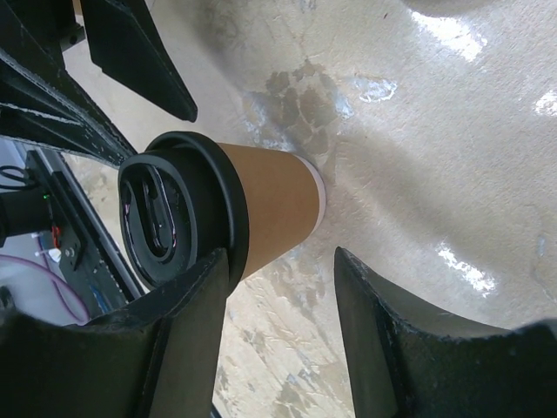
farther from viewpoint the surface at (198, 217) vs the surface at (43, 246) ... surface at (43, 246)
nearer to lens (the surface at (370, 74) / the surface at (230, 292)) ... surface at (230, 292)
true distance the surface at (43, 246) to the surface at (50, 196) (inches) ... 4.8
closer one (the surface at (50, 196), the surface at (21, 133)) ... surface at (21, 133)
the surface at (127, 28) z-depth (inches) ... 7.2
